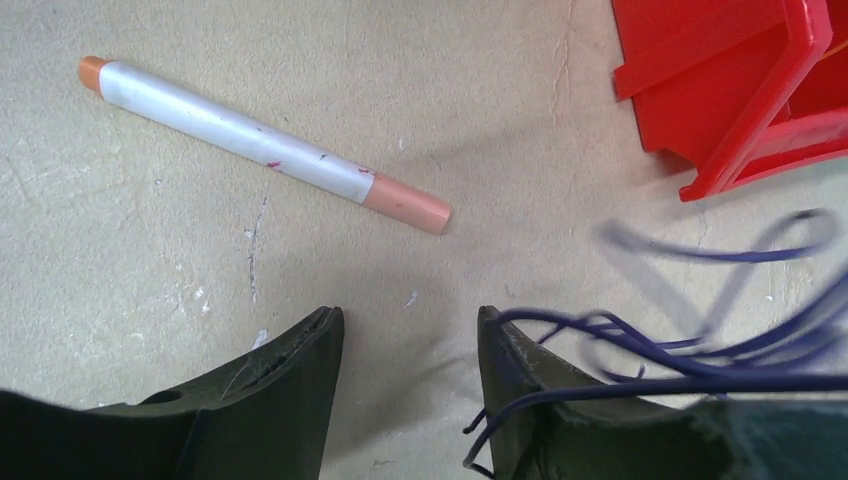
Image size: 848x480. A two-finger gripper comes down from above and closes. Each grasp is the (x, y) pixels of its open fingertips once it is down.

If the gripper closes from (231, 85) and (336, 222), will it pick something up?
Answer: No

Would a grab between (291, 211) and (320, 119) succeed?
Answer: Yes

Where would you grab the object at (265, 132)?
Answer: [[264, 201], [303, 110]]

